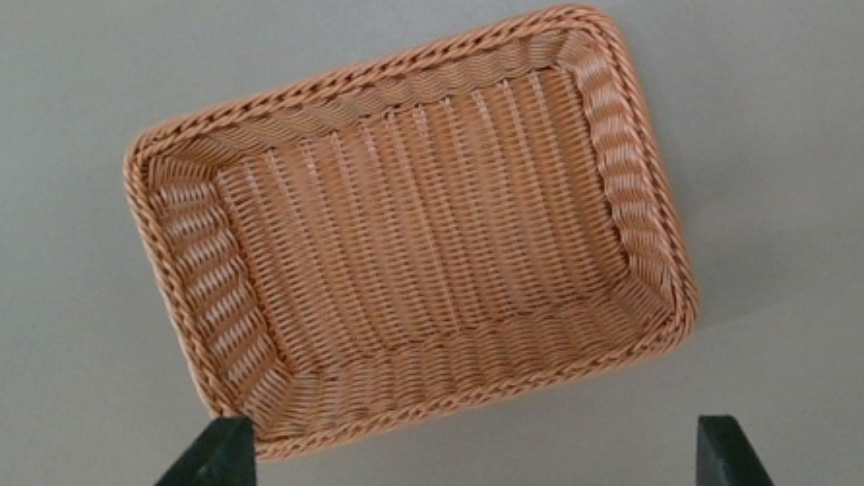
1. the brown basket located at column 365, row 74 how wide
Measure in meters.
0.241 meters
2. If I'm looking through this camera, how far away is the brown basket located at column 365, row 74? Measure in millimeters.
486 millimeters
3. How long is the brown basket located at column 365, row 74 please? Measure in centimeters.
34.3 centimeters
